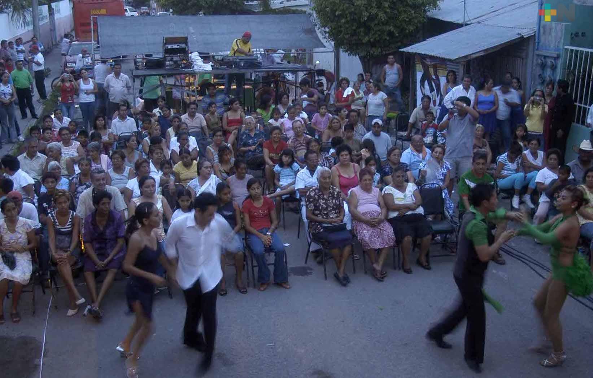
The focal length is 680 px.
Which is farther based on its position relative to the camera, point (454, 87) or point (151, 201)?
point (454, 87)

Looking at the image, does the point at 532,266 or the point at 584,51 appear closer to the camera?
the point at 532,266

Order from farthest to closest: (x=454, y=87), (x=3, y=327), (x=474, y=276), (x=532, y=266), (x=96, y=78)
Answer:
(x=96, y=78), (x=454, y=87), (x=532, y=266), (x=3, y=327), (x=474, y=276)

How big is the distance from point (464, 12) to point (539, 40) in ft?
12.1

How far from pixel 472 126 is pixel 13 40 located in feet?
80.4

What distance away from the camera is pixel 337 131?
37.4 feet

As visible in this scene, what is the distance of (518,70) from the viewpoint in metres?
13.4

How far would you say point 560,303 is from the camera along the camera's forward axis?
561cm

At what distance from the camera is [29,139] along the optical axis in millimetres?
9688

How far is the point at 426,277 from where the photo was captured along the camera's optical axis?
26.3ft

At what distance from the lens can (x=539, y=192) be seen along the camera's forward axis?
934cm

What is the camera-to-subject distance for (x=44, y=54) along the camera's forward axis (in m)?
37.2

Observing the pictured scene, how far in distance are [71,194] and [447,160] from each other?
532 cm

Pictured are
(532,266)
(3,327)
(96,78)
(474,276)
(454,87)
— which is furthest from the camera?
(96,78)

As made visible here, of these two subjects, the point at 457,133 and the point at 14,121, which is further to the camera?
the point at 14,121

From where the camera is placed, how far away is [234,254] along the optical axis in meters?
7.67

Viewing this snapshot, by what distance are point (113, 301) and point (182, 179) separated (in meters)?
2.52

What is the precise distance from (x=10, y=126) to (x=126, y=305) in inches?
358

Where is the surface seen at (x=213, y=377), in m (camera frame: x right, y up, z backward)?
(-0.71, -1.60, -5.78)

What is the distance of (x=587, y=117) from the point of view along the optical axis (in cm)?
1098

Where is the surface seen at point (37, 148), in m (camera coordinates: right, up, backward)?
(-3.84, 0.60, -10.09)

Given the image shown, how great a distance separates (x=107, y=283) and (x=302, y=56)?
15.7m

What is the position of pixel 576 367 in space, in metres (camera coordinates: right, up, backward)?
(2.38, -1.51, -5.78)
